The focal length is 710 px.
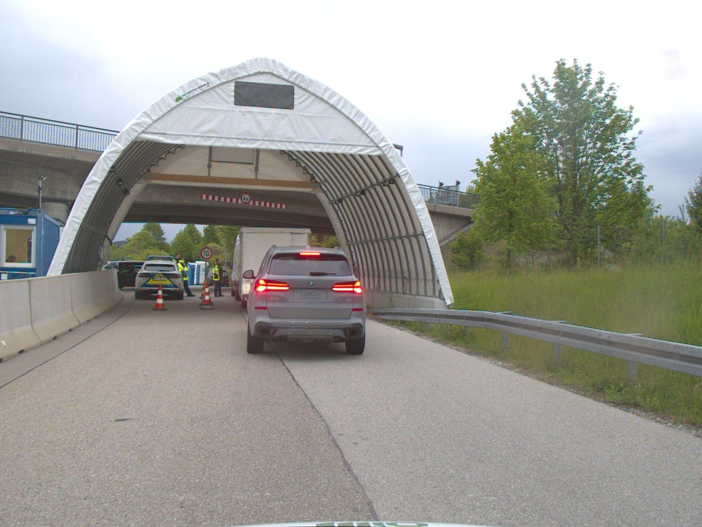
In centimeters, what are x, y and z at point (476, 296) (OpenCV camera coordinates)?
(360, 90, 2039)

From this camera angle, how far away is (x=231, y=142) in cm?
1864

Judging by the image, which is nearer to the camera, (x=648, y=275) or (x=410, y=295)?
(x=648, y=275)

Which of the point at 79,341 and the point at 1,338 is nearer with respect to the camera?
the point at 1,338

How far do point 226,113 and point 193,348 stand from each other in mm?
8314

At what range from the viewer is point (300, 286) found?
11069mm

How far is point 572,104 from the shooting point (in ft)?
119

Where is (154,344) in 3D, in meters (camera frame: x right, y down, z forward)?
(-3.58, 1.41, 12.83)

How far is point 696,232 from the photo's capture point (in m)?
21.3

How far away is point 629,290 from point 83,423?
10704mm

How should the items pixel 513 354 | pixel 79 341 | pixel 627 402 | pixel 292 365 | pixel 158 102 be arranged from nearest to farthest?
pixel 627 402 < pixel 292 365 < pixel 513 354 < pixel 79 341 < pixel 158 102

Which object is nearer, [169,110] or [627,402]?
[627,402]

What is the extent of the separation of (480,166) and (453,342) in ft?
58.2

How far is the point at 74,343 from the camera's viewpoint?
42.1ft

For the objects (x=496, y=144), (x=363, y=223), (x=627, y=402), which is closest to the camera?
(x=627, y=402)

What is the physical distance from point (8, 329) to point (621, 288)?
451 inches

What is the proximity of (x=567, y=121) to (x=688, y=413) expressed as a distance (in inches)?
1107

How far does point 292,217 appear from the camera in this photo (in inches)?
1998

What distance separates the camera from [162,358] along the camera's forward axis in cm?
1091

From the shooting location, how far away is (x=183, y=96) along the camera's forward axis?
18.4 m

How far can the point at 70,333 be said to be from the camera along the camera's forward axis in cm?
1462

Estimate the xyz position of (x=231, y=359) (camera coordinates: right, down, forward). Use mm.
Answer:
(-1860, 1419, 11039)

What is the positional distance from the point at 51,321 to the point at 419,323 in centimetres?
820
